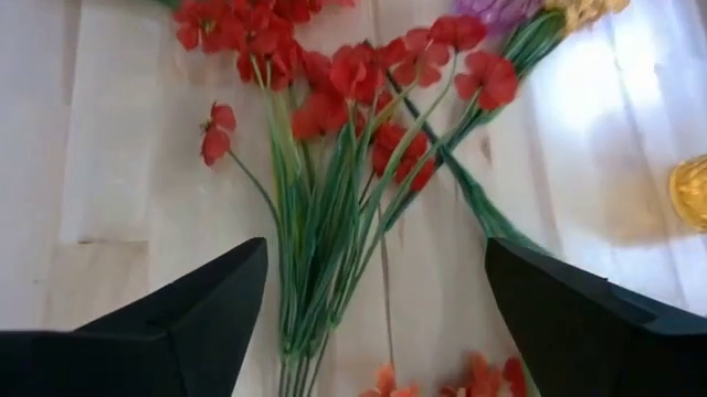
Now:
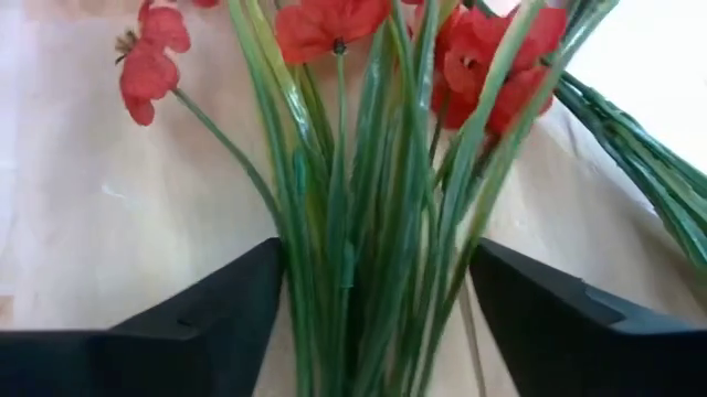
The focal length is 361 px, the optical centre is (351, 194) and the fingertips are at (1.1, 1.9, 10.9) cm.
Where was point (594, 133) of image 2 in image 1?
[463, 191]
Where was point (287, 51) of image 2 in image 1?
[295, 132]
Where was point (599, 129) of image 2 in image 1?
[465, 189]
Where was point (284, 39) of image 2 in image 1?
[294, 126]
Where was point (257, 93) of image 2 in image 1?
[275, 153]
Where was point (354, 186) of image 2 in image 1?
[321, 205]
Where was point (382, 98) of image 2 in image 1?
[342, 161]
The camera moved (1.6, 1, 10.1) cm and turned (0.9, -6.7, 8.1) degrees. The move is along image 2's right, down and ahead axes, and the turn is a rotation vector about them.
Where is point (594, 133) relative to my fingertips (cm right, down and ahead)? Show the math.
Match in image 1: (463, 191)
Lens distortion: small
Corrected for the turn = (463, 191) rotated by (-0.9, 6.7, -8.1) degrees = (510, 177)
Disparity in x = 510 - 594 = -84 px
Pixels from centre = 510 - 351 = 159 px
Depth = (focal length · move right - pixels from centre · move ahead) / disparity = (361 · 1.6 - 159 · 10.1) / (-84) = (577.6 - 1605.9) / (-84) = -1028.3 / (-84) = 12.2 cm
Right of the camera = (x - centre x) · depth / focal length = (594 - 351) · 12.2 / 361 = 8.2 cm
Down from the camera = (y - centre y) · depth / focal length = (133 - 194) · 12.2 / 361 = -2.1 cm
From the fingertips = (right, down, depth) - fingertips = (8.2, -2.1, 12.2) - (1.1, 1.9, 10.9) = (7.1, -4.0, 1.3) cm
Between the fingers? no
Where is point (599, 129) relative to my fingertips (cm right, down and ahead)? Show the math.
Match in image 1: (465, 189)
Lens distortion: small
Corrected for the turn = (465, 189) rotated by (-0.9, 6.7, -8.1) degrees = (512, 175)
Disparity in x = 512 - 599 = -87 px
Pixels from centre = 512 - 351 = 161 px
Depth = (focal length · move right - pixels from centre · move ahead) / disparity = (361 · 1.6 - 161 · 10.1) / (-87) = (577.6 - 1626.1) / (-87) = -1048.5 / (-87) = 12.1 cm
Right of the camera = (x - centre x) · depth / focal length = (599 - 351) · 12.1 / 361 = 8.3 cm
Down from the camera = (y - centre y) · depth / focal length = (129 - 194) · 12.1 / 361 = -2.2 cm
From the fingertips = (right, down, depth) - fingertips = (8.3, -2.2, 12.1) - (1.1, 1.9, 10.9) = (7.2, -4.1, 1.2) cm
Between the fingers? no
